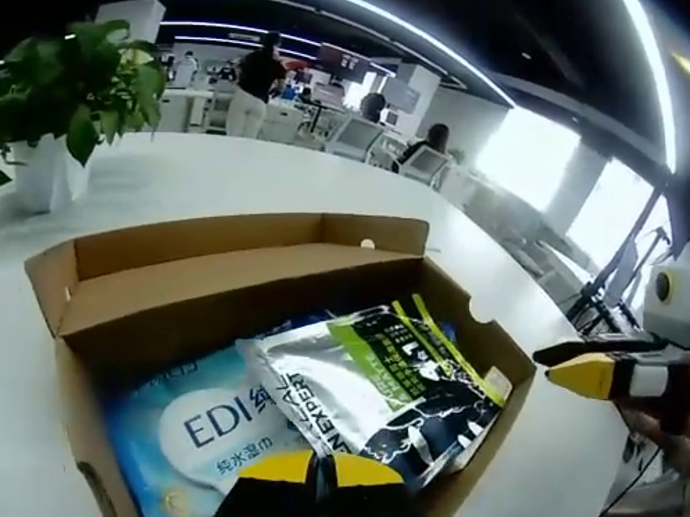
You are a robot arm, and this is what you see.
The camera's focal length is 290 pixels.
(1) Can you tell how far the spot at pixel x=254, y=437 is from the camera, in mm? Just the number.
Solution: 126
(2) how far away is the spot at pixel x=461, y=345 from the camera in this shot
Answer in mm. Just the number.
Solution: 250
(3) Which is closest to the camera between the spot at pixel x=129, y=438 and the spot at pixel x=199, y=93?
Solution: spot at pixel x=129, y=438
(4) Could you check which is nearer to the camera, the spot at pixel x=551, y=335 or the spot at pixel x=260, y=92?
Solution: spot at pixel x=551, y=335
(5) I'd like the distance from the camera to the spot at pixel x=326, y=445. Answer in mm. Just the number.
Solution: 109
